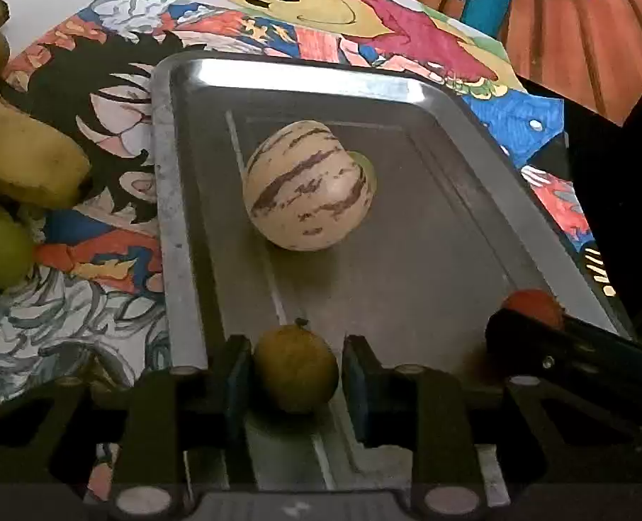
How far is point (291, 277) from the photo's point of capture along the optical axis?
211mm

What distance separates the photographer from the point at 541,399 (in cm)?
9.1

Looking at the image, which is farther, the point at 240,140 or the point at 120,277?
the point at 240,140

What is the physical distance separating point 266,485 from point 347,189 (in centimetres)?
10.8

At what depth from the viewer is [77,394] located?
87 mm

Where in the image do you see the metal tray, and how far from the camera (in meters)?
[180, 184], 0.209 meters

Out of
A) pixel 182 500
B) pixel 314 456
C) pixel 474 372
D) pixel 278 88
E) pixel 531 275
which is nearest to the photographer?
pixel 182 500

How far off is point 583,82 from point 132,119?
79.9 centimetres

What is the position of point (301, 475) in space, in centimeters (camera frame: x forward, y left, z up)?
(15.5, 0.6, -6.8)

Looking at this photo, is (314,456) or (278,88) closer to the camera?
(314,456)

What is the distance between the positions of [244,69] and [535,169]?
0.686 ft

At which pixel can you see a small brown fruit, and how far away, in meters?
(297, 368), 0.156 meters

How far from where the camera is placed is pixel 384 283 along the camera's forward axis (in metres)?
0.224

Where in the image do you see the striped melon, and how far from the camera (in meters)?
(307,187), 0.190 meters

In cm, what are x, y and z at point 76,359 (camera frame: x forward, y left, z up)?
(15.2, 7.7, -3.2)

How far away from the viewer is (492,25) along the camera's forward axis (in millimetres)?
749

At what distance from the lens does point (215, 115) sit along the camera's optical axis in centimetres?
27.3

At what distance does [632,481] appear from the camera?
0.060m

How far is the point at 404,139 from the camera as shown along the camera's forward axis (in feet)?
1.018

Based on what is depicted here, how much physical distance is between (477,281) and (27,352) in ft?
0.632
